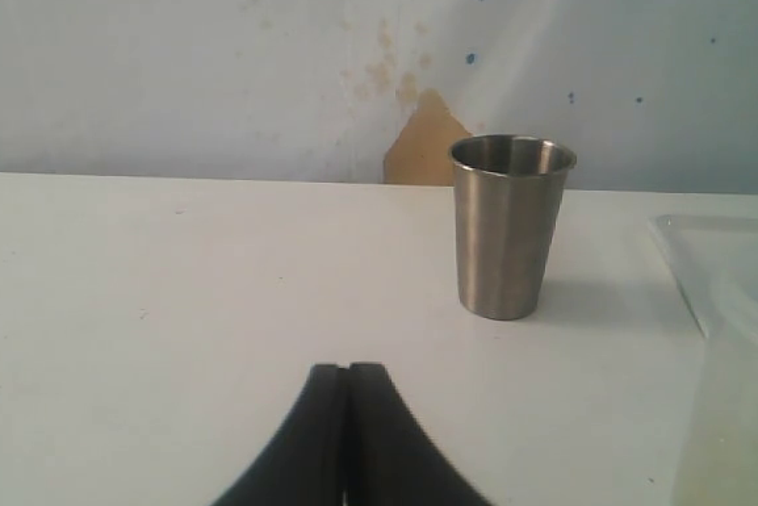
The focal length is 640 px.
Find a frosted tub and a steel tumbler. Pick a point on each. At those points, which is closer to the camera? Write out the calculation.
Frosted tub: pixel (723, 468), depth ≈ 27.9 cm
Steel tumbler: pixel (510, 222), depth ≈ 43.8 cm
Comparison: 27.9 < 43.8
Closer to the camera: frosted tub
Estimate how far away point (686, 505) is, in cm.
31.2
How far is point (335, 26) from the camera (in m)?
0.69
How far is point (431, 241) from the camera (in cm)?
59.4
